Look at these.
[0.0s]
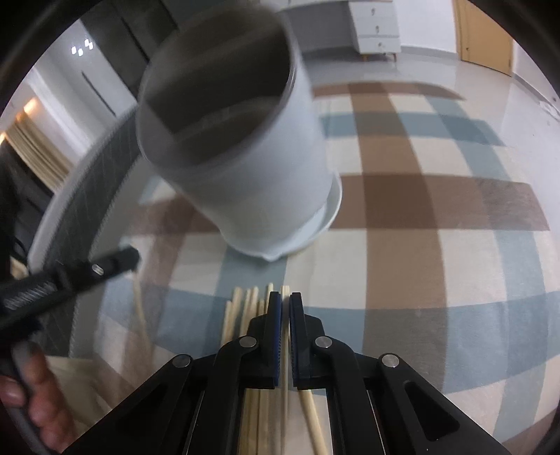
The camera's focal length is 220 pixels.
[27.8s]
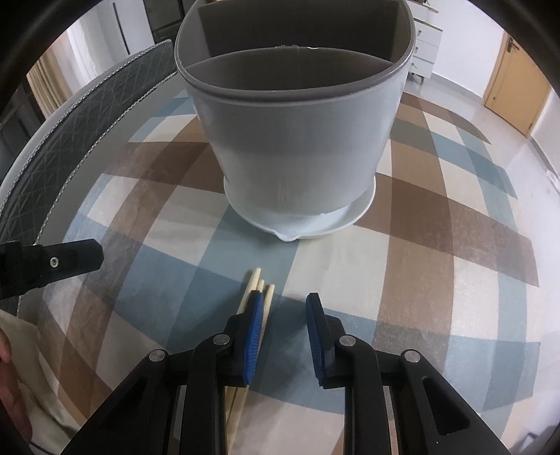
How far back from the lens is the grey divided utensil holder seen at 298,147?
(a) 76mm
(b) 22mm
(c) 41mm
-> a
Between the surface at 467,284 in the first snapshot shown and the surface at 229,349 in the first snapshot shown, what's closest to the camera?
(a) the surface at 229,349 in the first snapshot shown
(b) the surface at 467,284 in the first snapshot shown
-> a
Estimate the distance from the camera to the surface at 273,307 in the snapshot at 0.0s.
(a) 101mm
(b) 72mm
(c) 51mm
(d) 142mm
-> a
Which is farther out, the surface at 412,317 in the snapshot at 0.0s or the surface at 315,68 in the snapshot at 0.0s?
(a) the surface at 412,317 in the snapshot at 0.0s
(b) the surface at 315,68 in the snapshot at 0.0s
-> b
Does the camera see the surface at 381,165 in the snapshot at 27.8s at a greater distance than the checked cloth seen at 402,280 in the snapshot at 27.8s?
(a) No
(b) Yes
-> b
